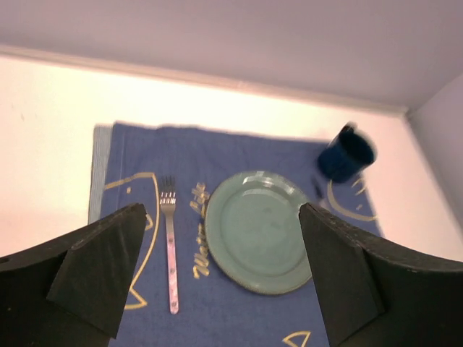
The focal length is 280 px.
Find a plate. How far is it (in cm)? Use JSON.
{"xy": [251, 223], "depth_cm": 49.5}
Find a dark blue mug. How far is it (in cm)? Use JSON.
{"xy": [341, 164], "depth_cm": 56.2}
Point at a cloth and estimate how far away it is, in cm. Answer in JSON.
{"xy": [221, 314], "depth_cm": 41.4}
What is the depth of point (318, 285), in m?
0.124
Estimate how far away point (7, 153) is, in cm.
43.4
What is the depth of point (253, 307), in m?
0.432
